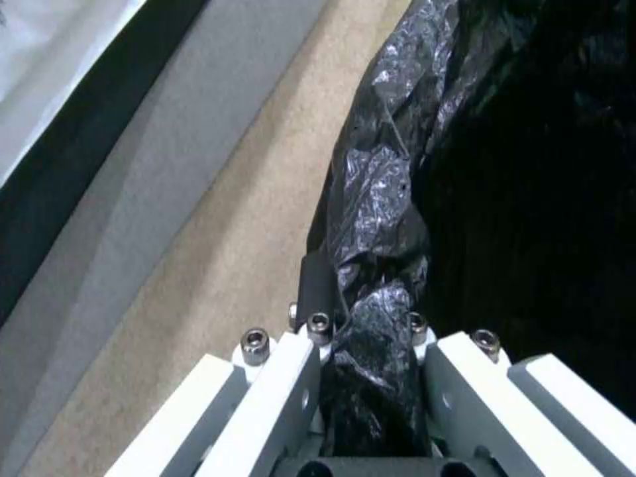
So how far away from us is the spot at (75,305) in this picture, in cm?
40.4
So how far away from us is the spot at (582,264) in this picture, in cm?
20.3
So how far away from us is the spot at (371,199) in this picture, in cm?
11.2
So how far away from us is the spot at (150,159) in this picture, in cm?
42.1
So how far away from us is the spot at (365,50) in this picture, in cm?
61.9
